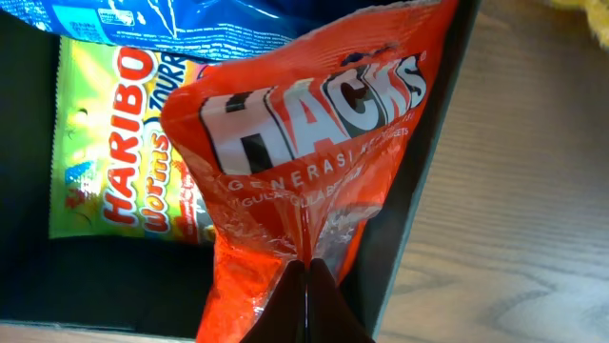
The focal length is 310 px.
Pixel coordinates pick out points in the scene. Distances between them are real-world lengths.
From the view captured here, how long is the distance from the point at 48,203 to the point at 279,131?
164 millimetres

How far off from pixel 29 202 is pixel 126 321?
86 mm

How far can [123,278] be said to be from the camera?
0.169 meters

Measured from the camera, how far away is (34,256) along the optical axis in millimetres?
171

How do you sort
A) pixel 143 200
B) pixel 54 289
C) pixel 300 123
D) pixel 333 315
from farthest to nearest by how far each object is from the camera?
pixel 143 200 → pixel 54 289 → pixel 300 123 → pixel 333 315

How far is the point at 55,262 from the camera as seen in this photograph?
0.170 meters

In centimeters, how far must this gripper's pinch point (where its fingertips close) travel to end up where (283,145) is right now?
4.4

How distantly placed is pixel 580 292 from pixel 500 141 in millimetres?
161

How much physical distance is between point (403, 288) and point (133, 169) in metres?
0.212

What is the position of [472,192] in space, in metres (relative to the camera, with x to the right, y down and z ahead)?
(0.123, 0.017, 0.221)

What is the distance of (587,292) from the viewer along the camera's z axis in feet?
0.836

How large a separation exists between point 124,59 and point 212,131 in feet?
0.339

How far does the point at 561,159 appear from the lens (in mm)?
217

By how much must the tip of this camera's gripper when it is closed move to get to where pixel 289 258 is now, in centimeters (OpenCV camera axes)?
(-0.4, -0.5, 1.0)

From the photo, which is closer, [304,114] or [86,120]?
[304,114]

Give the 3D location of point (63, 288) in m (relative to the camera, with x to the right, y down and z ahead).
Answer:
(-0.121, 0.060, 0.156)

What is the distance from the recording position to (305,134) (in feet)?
0.347

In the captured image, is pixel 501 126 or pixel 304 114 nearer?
pixel 304 114

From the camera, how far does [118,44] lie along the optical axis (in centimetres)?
15.4

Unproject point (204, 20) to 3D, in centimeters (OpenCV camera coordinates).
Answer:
(-4.5, -6.8, 14.0)

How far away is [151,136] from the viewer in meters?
0.175

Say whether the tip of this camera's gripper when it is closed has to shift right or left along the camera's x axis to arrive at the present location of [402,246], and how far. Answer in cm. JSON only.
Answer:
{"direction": "right", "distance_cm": 4.5}

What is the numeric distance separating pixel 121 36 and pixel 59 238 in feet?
0.425

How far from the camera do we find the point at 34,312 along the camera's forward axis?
0.141 meters

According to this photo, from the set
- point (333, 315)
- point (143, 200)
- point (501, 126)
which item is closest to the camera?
point (333, 315)

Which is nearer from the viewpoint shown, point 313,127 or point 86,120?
point 313,127

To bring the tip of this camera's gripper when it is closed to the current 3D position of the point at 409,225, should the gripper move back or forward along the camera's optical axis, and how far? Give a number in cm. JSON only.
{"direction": "forward", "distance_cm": 3.7}
